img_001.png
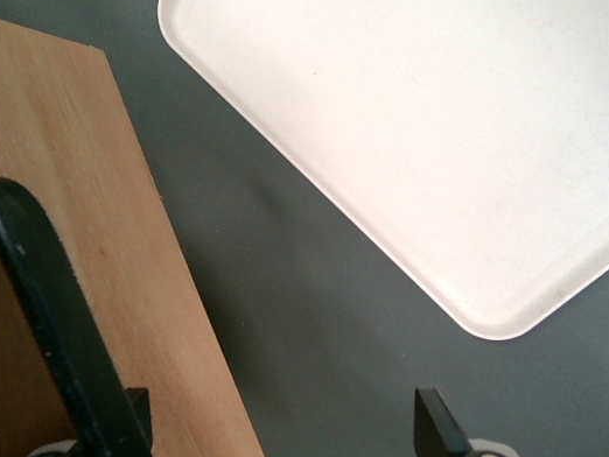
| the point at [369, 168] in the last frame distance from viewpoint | 34.6 cm |
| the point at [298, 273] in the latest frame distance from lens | 38.2 cm |
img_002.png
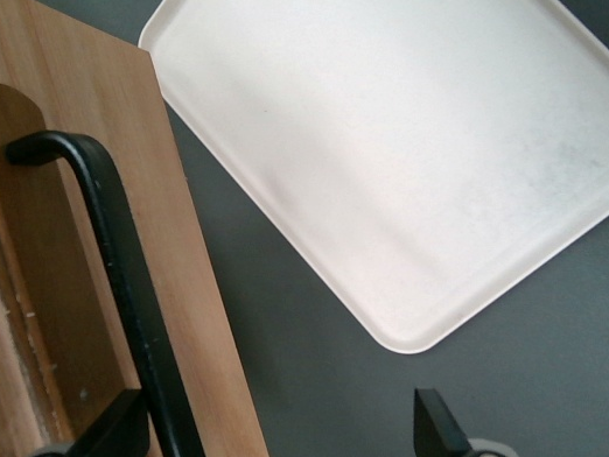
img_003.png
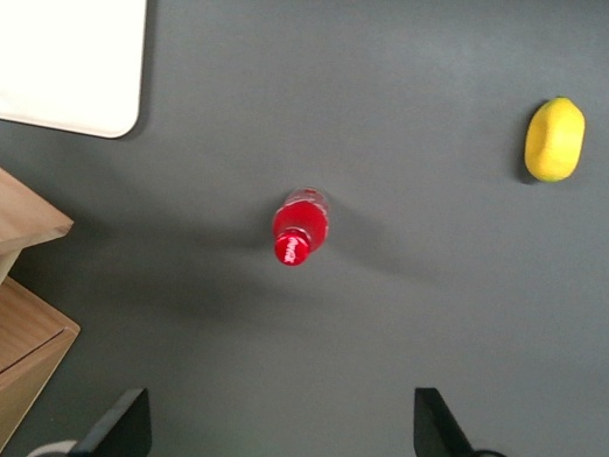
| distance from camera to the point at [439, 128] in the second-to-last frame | 35.7 cm |
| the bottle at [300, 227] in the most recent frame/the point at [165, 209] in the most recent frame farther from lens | the point at [165, 209] in the most recent frame |
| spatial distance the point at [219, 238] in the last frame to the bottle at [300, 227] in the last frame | 20.9 cm |
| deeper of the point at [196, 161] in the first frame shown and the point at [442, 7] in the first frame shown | the point at [196, 161] in the first frame shown |
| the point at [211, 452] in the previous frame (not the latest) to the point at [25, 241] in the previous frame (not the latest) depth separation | 4.7 cm |
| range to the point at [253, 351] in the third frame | 58.0 cm |
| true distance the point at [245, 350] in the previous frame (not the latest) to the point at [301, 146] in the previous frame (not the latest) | 20.5 cm |
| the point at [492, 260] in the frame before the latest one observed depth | 35.7 cm |
